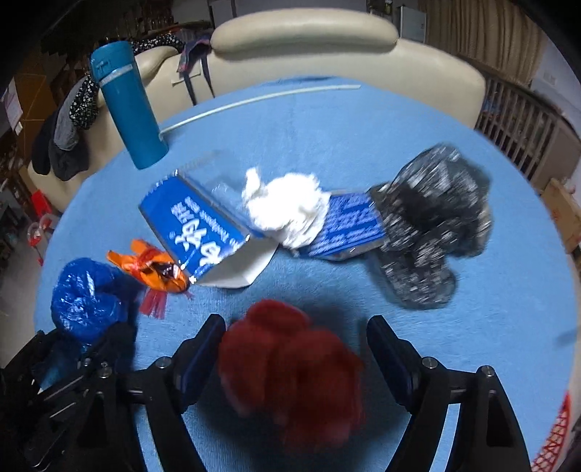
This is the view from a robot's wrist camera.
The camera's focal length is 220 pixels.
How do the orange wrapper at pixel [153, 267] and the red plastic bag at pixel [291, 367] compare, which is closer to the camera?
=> The red plastic bag is in front.
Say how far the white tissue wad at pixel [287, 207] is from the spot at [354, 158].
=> Estimated: 16 centimeters.
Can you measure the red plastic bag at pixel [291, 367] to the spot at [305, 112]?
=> Around 38 centimeters, point to point.
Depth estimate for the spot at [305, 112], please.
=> About 33 centimeters.
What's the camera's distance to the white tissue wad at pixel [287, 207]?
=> Roughly 11 centimeters.
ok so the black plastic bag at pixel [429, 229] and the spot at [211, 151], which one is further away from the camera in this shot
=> The spot at [211, 151], by depth.
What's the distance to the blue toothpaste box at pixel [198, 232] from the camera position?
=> It's about 11 centimeters away.
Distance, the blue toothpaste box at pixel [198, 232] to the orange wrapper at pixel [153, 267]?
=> 5 centimeters
